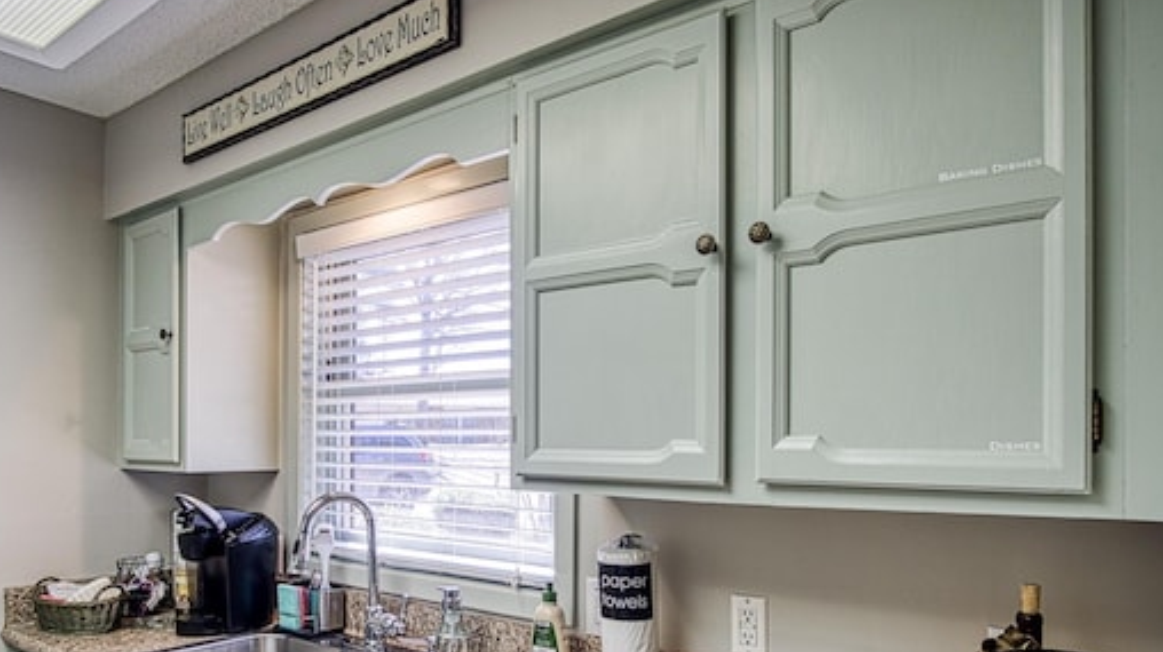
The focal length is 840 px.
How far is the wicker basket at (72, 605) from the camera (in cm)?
236.1
